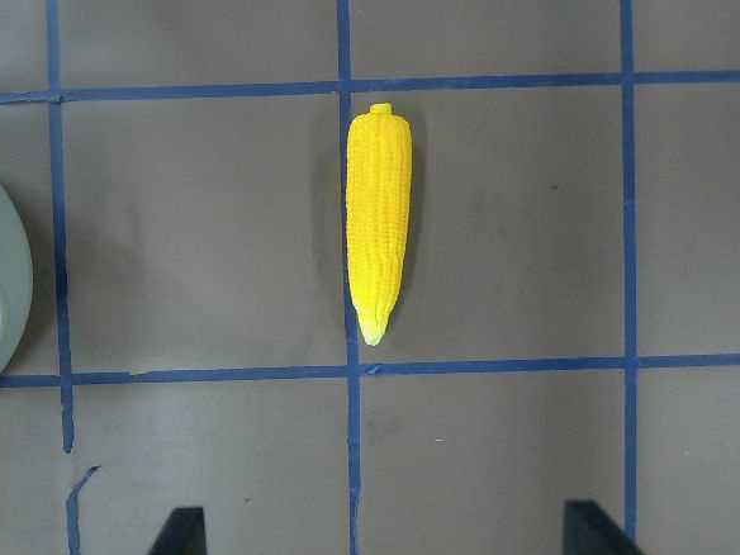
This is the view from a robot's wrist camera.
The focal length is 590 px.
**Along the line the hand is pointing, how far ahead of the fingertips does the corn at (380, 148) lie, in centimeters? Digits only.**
30.1

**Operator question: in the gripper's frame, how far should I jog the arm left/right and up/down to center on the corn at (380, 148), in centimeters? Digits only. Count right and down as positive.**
(1.8, -14.6)

